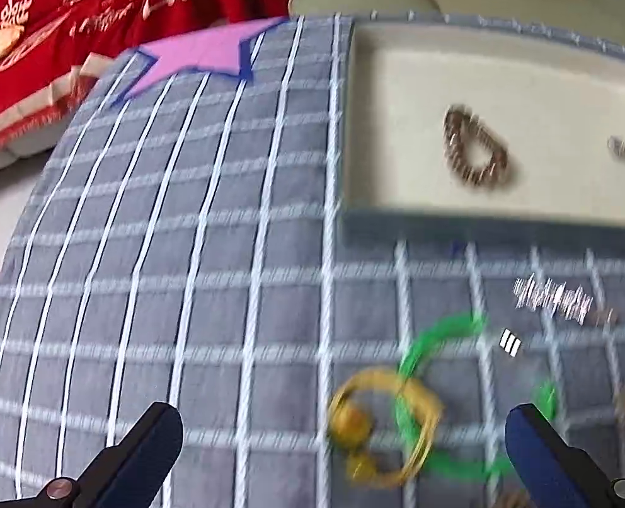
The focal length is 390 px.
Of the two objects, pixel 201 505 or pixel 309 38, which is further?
pixel 309 38

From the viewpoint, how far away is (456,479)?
0.14 meters

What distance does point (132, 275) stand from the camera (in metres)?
0.22

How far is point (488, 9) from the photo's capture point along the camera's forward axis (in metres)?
0.56

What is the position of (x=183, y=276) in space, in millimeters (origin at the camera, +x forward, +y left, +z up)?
(214, 74, -12)

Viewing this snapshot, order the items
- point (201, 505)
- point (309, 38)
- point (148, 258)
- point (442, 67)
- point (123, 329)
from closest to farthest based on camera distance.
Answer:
point (201, 505) < point (123, 329) < point (148, 258) < point (442, 67) < point (309, 38)

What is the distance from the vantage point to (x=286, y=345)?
18.6cm

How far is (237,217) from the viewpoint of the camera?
0.23 metres

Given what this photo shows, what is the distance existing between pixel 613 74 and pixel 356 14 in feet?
0.88

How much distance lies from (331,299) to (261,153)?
118 mm

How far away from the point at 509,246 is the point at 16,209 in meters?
1.41

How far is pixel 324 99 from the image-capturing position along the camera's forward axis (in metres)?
0.28

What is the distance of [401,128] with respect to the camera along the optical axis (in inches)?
9.72

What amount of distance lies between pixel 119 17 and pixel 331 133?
78.9 cm

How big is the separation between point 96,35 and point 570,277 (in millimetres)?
995

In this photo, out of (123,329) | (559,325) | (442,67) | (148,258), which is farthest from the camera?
(442,67)

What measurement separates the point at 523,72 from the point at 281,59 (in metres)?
0.21

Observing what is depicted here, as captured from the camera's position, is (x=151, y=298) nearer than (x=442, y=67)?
Yes

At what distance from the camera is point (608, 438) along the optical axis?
0.442ft

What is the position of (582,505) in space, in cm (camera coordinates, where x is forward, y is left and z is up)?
(5.2, -5.4, -5.0)

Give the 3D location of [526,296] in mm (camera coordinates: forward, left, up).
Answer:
(180, -111, -20)

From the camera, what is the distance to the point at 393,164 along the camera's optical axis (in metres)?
0.23

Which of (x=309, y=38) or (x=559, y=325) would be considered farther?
(x=309, y=38)
